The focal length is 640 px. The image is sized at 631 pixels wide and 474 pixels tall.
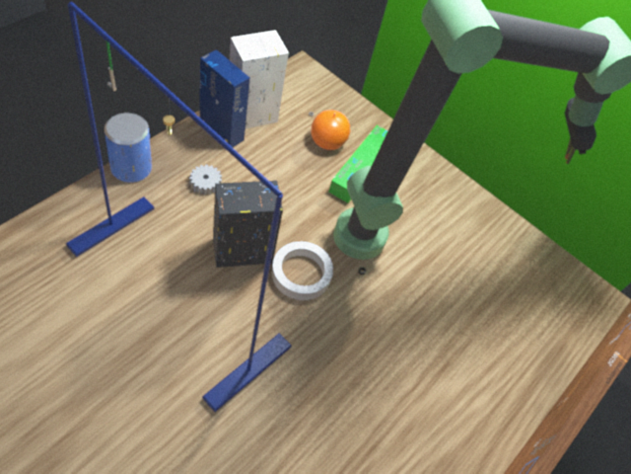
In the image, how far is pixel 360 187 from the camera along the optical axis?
1.052 meters

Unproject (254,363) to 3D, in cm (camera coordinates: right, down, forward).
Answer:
(-9.5, 19.8, 99.2)

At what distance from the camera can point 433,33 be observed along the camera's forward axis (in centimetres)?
80.1

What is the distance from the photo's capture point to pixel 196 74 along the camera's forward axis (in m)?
2.227

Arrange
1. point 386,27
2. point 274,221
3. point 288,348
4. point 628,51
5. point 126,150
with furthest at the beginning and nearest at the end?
point 386,27, point 126,150, point 288,348, point 628,51, point 274,221

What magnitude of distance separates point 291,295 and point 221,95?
389mm

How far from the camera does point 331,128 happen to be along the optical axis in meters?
1.230

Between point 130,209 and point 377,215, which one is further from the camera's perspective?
point 130,209

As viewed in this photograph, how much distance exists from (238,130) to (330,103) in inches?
9.65

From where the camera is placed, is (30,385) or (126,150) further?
(126,150)

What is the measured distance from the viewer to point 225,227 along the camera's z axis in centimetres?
99.6

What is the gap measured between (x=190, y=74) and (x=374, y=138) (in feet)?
3.807

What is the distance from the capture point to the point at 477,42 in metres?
0.777

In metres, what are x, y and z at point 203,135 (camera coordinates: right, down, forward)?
(-0.221, -0.200, 1.256)

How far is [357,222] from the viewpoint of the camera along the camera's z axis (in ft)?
3.607

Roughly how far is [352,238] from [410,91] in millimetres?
328

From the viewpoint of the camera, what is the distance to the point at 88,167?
192.9 centimetres
